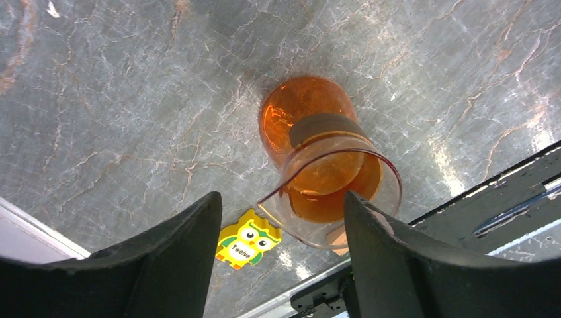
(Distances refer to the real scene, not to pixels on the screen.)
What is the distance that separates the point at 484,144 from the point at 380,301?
0.294 meters

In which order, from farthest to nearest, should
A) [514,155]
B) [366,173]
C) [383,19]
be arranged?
[514,155]
[383,19]
[366,173]

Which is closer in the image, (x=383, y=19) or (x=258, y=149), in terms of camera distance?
(x=383, y=19)

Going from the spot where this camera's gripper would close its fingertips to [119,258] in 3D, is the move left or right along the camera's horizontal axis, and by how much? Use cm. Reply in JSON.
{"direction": "left", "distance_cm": 3.7}

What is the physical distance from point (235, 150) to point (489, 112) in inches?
10.30

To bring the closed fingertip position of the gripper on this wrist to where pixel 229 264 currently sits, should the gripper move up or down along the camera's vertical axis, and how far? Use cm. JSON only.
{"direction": "down", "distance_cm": 10.3}

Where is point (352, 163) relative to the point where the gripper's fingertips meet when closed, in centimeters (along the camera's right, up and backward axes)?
(4.3, 1.6, -2.6)

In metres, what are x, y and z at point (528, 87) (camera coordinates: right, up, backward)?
(0.242, 0.072, -0.282)

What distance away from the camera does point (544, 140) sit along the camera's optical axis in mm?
315

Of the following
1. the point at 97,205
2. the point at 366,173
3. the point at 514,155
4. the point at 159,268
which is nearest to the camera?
the point at 159,268

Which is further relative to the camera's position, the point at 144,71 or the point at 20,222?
the point at 20,222

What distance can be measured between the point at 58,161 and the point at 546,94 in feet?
1.597

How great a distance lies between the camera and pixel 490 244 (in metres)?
0.381

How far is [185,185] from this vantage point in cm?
29.8

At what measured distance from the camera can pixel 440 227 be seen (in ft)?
1.187

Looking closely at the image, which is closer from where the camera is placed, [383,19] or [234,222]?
[383,19]

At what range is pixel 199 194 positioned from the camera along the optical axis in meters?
0.305

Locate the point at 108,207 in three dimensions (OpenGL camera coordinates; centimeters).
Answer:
(-18.8, -5.0, -30.1)

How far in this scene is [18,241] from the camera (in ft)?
1.019

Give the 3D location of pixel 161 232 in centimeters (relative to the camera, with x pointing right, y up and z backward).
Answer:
(-3.9, -2.3, -9.1)

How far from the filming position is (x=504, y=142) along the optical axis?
12.23 inches

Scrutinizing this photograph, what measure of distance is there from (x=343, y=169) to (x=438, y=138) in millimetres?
180

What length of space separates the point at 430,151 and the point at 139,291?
31.0cm

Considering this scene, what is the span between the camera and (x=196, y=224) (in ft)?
0.339

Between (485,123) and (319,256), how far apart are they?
24.3 centimetres

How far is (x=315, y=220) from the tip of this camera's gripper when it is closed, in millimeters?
33

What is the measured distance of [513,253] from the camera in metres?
0.397
